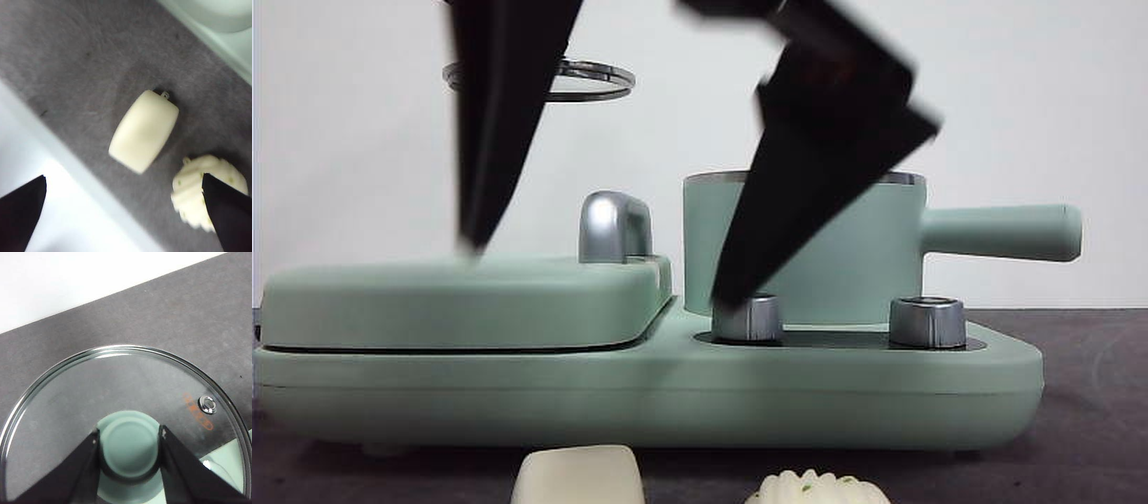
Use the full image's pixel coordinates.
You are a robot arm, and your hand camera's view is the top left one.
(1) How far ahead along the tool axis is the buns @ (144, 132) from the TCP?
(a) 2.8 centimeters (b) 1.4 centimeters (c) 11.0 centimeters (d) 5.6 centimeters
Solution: d
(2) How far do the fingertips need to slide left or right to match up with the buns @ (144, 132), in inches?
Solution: right 0.6 inches
